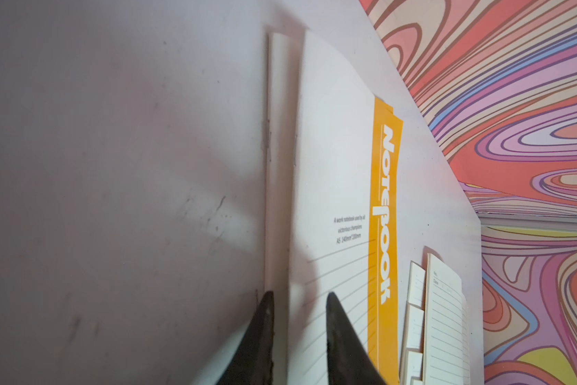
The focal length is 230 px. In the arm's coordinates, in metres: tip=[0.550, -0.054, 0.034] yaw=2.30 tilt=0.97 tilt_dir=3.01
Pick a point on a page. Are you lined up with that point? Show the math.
Page: pixel (444, 364)
Spot straight below the gripper: (272, 295)
Offset right in the image ~ 0.275 m
Offset up in the image ~ -0.149 m
Image right, in the arm's axes = (cos(yaw), sin(yaw)) = (cos(2.30), sin(2.30)) = (-0.666, 0.746)
Image up, in the arm's axes = (-sin(yaw), cos(yaw)) = (-0.746, -0.666)
Move = offset right * image right + offset up * image up = 0.275 * (-0.666, 0.746) + (-0.149) * (-0.746, -0.666) = (-0.072, 0.304) m
Target = tip + move = (0.550, -0.054) + (-0.072, 0.304) = (0.478, 0.250) m
Length of the move = sqrt((-0.072)**2 + 0.304**2) = 0.312 m
Lined up (within 0.02 m)? 0.312 >= 0.02, so no
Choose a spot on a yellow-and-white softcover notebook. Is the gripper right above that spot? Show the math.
Yellow-and-white softcover notebook: pixel (350, 127)
Spot straight below the gripper: (272, 295)
Offset right in the image ~ 0.058 m
Offset up in the image ~ 0.084 m
Image right, in the arm's axes = (cos(yaw), sin(yaw)) = (cos(2.30), sin(2.30)) = (-0.666, 0.746)
Image up, in the arm's axes = (-sin(yaw), cos(yaw)) = (-0.746, -0.666)
Move = offset right * image right + offset up * image up = 0.058 * (-0.666, 0.746) + 0.084 * (-0.746, -0.666) = (-0.101, -0.013) m
Target = tip + move = (0.550, -0.054) + (-0.101, -0.013) = (0.449, -0.067) m
Length of the move = sqrt((-0.101)**2 + (-0.013)**2) = 0.102 m
Lined up (within 0.02 m)? 0.102 >= 0.02, so no
